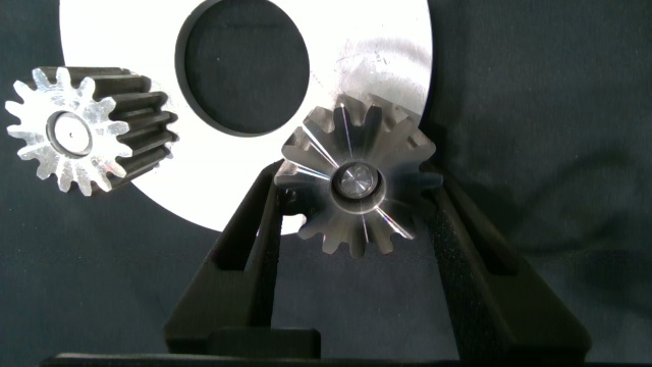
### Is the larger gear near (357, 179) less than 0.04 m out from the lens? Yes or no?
no

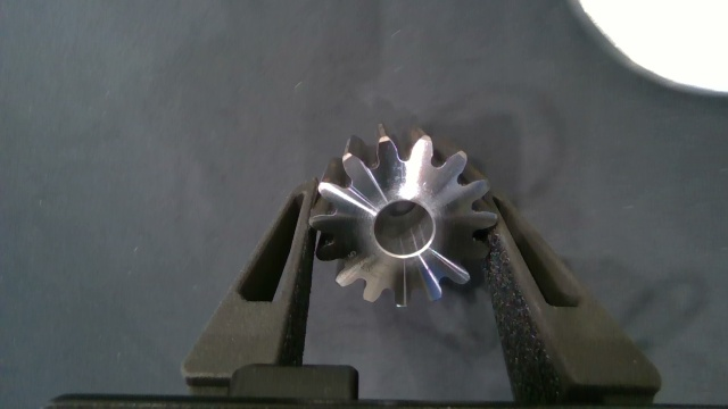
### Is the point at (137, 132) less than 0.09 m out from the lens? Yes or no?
no

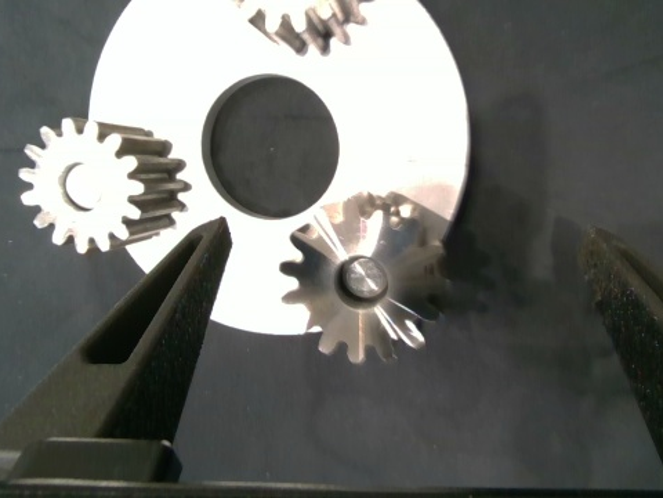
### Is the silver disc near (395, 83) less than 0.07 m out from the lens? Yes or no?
no

